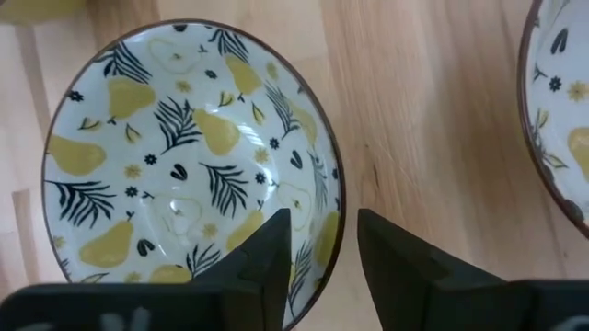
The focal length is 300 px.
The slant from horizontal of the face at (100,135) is 62 deg.
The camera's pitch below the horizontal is 76 deg.
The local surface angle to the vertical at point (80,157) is 30 deg.
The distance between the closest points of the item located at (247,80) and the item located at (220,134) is 17 mm.
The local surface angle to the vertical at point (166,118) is 42 deg.
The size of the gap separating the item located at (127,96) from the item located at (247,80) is 35 mm.
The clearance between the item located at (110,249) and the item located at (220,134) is 48 mm.
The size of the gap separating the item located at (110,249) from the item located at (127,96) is 44 mm.
